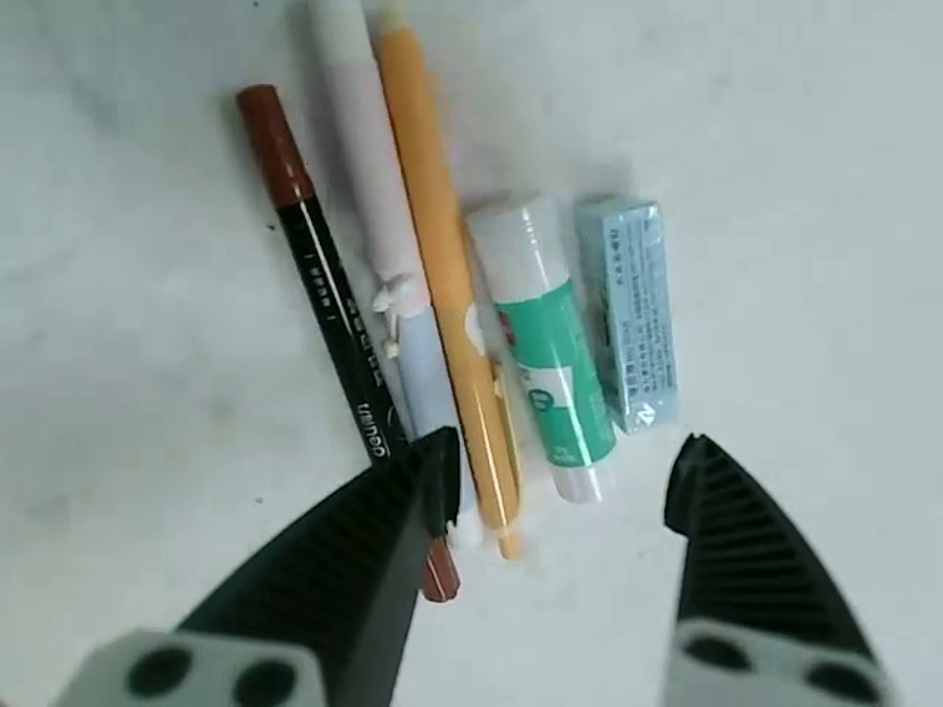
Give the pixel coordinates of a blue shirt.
Not in this picture
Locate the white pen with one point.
(x=376, y=221)
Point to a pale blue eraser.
(x=634, y=310)
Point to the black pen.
(x=332, y=315)
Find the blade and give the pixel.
No blade in view
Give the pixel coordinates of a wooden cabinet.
Not visible
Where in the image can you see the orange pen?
(x=444, y=282)
